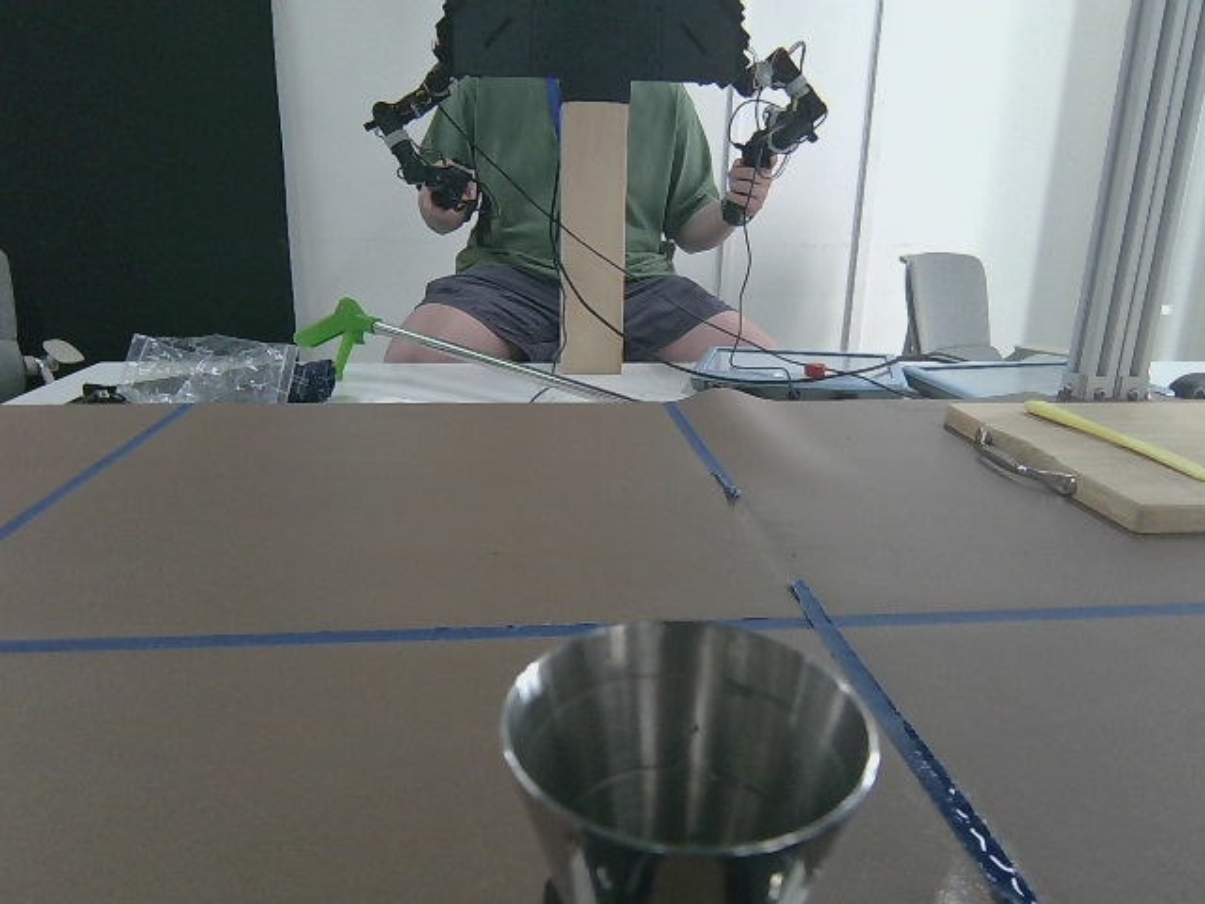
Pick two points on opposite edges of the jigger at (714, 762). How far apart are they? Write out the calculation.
Real span ≈ 5.8 cm
Edges: (507, 762), (878, 762)
Span in the image = 878 - 507 = 371 px
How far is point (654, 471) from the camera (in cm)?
58.4
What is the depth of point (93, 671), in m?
0.339
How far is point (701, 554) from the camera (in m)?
0.453
